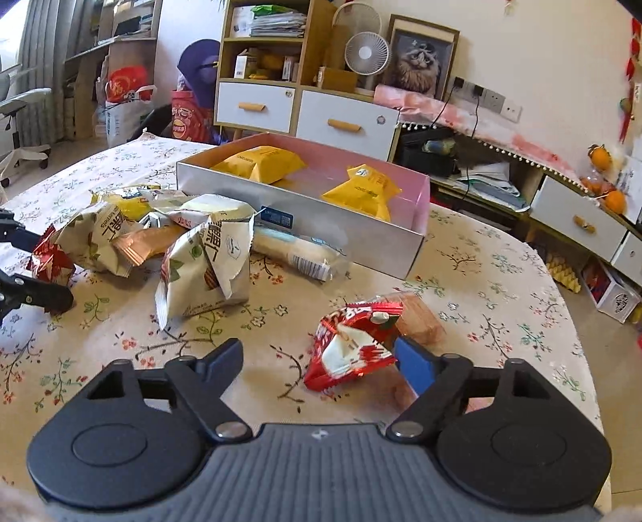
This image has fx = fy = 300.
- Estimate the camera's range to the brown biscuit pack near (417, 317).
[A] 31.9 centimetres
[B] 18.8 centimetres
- B
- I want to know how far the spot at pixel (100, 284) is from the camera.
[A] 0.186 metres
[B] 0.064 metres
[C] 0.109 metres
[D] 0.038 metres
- A
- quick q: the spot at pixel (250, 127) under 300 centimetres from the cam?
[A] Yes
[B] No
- A
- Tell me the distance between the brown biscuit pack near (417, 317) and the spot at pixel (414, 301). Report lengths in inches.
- 0.6 inches
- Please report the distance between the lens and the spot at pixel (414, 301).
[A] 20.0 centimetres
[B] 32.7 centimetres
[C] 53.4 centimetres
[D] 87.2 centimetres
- A
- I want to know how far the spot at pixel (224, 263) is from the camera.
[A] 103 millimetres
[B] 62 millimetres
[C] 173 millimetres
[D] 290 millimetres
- C
